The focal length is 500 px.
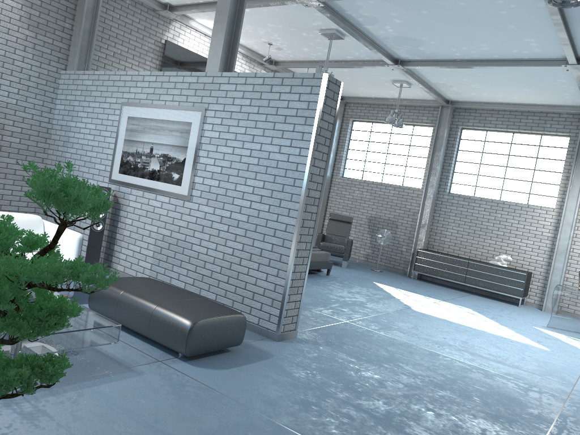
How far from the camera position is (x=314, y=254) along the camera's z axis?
882cm

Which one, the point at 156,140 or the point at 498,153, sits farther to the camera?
the point at 498,153

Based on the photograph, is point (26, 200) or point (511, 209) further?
point (511, 209)

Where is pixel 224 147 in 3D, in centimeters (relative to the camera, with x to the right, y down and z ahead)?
(-69, -73, 521)

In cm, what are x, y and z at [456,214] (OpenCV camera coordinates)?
(366, -6, 1105)

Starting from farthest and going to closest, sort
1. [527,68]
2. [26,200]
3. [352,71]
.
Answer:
[352,71]
[527,68]
[26,200]

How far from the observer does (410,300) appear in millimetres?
8227

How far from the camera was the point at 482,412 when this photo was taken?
3825 millimetres

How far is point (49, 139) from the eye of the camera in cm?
719

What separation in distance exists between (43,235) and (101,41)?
694 centimetres

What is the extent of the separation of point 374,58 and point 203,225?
5238 mm

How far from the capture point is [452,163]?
1119 cm

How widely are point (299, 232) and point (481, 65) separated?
5.11 metres

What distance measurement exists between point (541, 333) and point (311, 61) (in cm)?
628

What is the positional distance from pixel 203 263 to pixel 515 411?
3168mm

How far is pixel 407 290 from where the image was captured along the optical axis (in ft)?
30.2

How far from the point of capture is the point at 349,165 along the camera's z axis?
1290cm

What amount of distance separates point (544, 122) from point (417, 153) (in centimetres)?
278

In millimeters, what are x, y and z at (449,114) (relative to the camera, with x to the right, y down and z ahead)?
(3494, -2253, 11007)

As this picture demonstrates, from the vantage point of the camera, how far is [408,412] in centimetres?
356

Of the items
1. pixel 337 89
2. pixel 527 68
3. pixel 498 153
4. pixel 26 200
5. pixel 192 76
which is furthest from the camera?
pixel 498 153

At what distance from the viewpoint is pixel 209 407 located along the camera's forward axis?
3.07 metres
